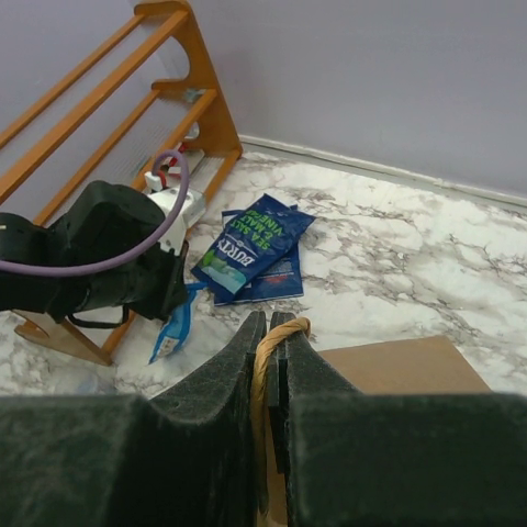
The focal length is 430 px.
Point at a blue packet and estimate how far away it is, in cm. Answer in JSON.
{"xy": [255, 240], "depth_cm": 67.4}
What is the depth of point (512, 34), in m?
0.514
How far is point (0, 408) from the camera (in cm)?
3.3
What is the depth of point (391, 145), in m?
0.741
